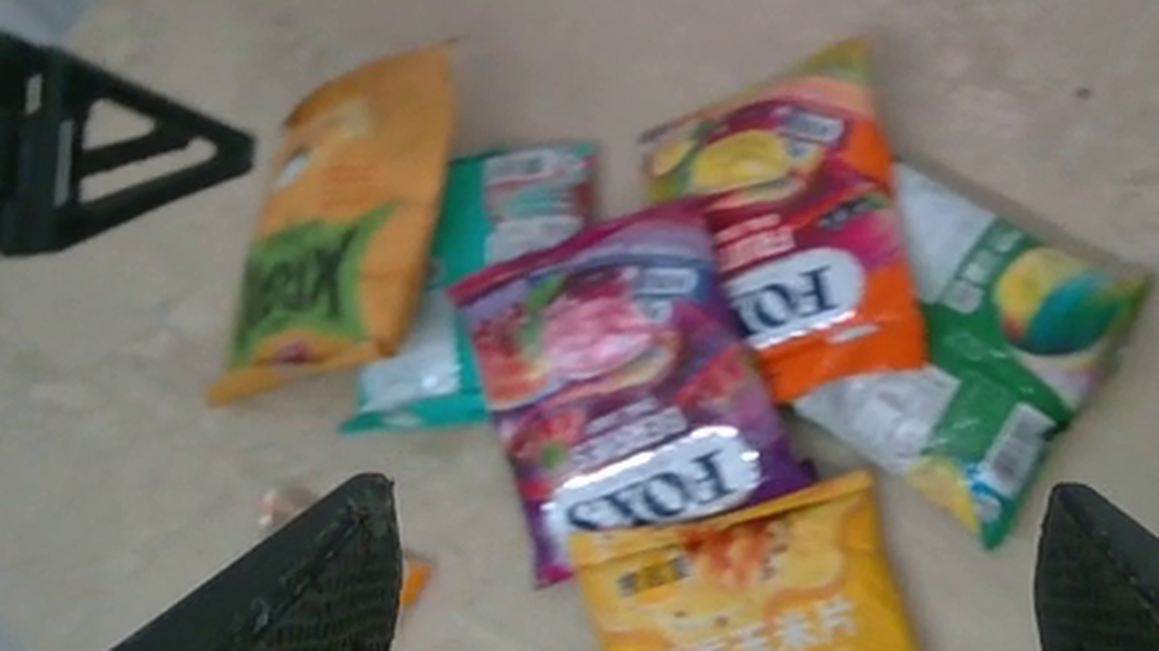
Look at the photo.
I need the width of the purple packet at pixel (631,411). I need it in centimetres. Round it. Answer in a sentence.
The purple packet at pixel (631,411) is roughly 12 cm across.
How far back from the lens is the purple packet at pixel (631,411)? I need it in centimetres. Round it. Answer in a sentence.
The purple packet at pixel (631,411) has a depth from the camera of 45 cm.
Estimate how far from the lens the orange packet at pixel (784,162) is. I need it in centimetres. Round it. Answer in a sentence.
In camera coordinates, the orange packet at pixel (784,162) has a depth of 49 cm.
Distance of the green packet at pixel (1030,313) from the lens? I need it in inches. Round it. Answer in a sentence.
The depth of the green packet at pixel (1030,313) is 17 in.
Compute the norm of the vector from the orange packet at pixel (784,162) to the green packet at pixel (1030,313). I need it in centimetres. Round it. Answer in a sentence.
The distance from the orange packet at pixel (784,162) to the green packet at pixel (1030,313) is 13 cm.
